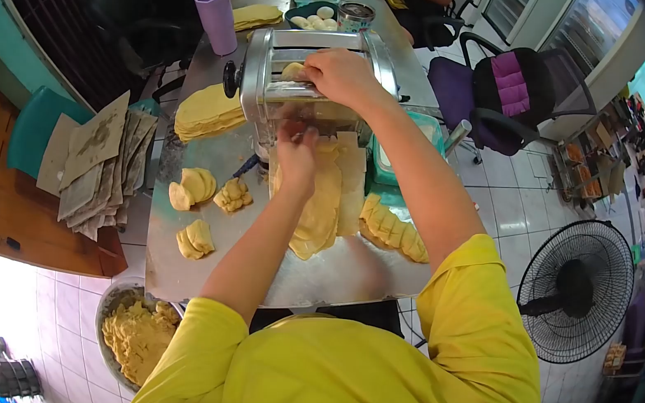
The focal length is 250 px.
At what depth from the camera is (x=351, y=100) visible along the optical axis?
0.285 metres

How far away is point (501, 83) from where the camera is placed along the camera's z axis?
0.812 metres

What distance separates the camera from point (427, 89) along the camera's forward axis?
621 mm

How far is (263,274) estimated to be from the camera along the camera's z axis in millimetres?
329

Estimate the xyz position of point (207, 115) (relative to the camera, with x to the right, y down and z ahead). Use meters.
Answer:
(-0.250, -0.190, 0.489)

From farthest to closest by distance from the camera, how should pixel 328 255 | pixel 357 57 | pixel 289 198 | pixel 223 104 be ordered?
pixel 223 104 → pixel 328 255 → pixel 289 198 → pixel 357 57

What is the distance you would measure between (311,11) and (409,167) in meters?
0.650

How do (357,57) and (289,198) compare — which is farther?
(289,198)

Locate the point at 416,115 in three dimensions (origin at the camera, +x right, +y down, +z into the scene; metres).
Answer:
(0.194, -0.175, 0.473)

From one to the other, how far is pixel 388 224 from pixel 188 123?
465 millimetres

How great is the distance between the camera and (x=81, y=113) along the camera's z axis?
0.813 meters

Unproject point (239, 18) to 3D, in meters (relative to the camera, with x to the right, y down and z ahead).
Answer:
(-0.255, -0.585, 0.618)

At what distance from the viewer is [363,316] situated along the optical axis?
18.95 inches

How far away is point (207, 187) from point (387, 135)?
13.72 inches

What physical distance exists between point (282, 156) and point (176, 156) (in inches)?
11.56

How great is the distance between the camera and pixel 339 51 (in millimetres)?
277

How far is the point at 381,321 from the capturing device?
1.574 feet

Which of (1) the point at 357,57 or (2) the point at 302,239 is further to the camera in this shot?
(2) the point at 302,239

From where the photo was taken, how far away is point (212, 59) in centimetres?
60.9

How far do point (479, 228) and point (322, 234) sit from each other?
0.275 metres

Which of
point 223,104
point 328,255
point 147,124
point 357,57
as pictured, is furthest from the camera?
point 147,124

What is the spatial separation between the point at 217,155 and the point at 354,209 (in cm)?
30.6
